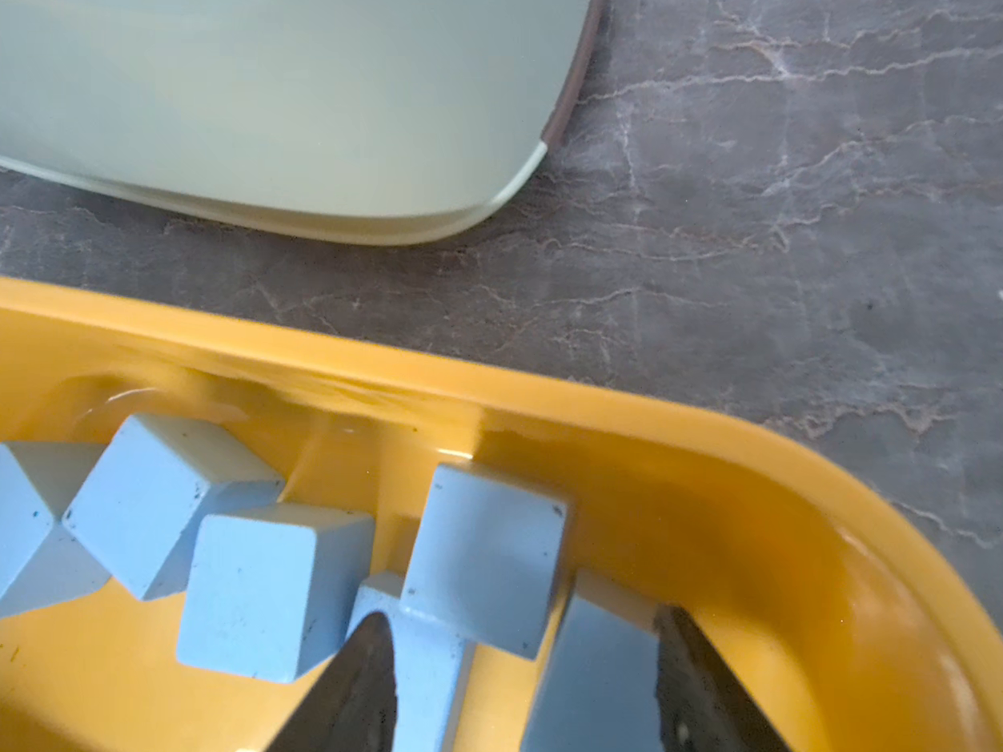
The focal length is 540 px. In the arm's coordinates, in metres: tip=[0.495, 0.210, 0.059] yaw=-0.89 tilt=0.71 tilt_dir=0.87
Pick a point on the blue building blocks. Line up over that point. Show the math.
Blue building blocks: pixel (593, 685)
Where the gripper would land: (537, 616)
Gap right in the picture ~ 0.011 m
Gap up in the picture ~ -0.010 m
Picture right, in the arm's axes = (cos(yaw), sin(yaw)) = (cos(-0.89), sin(-0.89)) = (0.629, -0.777)
Picture up, in the arm's axes = (-sin(yaw), cos(yaw)) = (0.777, 0.629)
Move = gap right * picture right + gap up * picture up = 0.011 * (0.629, -0.777) + (-0.010) * (0.777, 0.629) = (-0.001, -0.015) m
Target = tip + move = (0.495, 0.210) + (-0.001, -0.015) = (0.494, 0.195) m
Distance to move = sqrt((-0.001)**2 + (-0.015)**2) = 0.015 m
Lined up to begin with (within 0.02 m)? 0.015 < 0.02, so yes
